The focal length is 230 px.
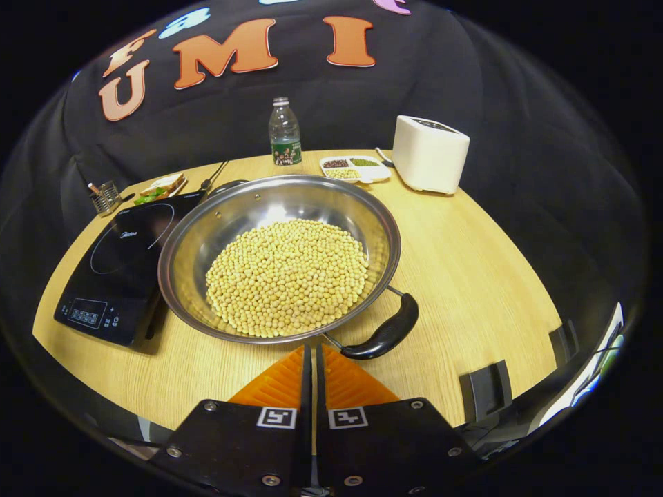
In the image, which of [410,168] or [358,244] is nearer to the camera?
[358,244]

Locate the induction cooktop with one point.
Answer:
(117, 266)

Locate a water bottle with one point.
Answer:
[284,132]

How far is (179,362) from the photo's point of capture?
6.29 inches

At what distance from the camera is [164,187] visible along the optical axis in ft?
1.305

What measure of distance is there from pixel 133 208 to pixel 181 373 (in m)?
0.403

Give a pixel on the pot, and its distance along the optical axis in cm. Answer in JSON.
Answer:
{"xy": [280, 255], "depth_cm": 26.3}

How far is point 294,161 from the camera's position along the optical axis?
39.0cm

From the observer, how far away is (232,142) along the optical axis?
0.605m

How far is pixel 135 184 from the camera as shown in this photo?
0.552 metres

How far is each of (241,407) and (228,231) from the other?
0.266 metres

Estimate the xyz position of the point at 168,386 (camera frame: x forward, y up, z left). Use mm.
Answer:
(134, -161, 162)

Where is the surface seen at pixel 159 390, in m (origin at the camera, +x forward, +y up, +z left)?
(0.127, -0.168, 0.173)

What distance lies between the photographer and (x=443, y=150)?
13.32 inches

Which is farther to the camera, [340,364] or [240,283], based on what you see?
[240,283]

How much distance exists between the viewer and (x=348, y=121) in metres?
0.612

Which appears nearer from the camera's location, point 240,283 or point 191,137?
point 240,283

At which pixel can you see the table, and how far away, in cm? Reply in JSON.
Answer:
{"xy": [476, 276], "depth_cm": 25.6}

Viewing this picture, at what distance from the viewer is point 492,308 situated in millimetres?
215

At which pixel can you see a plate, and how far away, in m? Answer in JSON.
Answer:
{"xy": [359, 165], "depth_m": 0.495}

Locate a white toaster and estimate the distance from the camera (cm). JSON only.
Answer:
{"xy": [429, 153], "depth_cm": 35.0}

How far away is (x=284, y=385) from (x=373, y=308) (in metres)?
0.150

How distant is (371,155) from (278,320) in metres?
0.581
